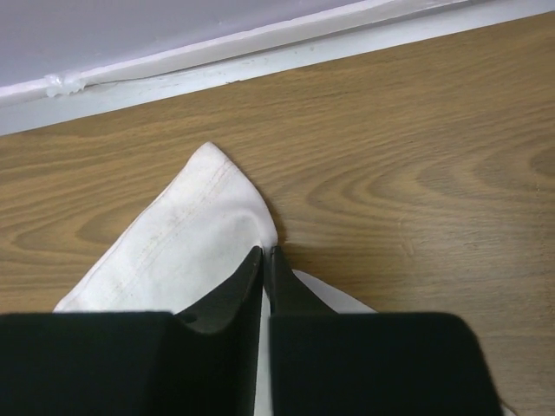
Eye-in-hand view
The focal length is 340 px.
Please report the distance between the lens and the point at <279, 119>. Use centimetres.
15.9 centimetres.
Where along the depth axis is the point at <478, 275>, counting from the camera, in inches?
5.2 inches.
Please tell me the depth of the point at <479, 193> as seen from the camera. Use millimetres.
135 millimetres.
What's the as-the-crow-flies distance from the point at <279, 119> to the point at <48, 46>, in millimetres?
132 millimetres.
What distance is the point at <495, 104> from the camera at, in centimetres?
13.7 centimetres.
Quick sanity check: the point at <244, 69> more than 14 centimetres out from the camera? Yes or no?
Yes.
